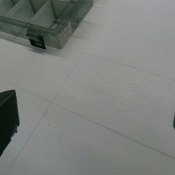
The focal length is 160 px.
Of pixel x=151, y=23 and pixel x=49, y=86, the more distant from the viewpoint is pixel x=151, y=23.
Pixel x=71, y=97 sits 8.2 inches from the camera.
Of pixel x=124, y=133 and pixel x=17, y=28, the one sitting further away is pixel x=17, y=28.
The estimated depth of pixel x=0, y=63 from the camera is 9.9 inches.
Measured from the camera, pixel x=56, y=22 is 11.2 inches away.
The distance from pixel x=71, y=97 to pixel x=56, y=22 is 6.2 inches.
In the real scene, pixel x=0, y=63 and pixel x=124, y=133 are separated by 8.5 inches, point to point.
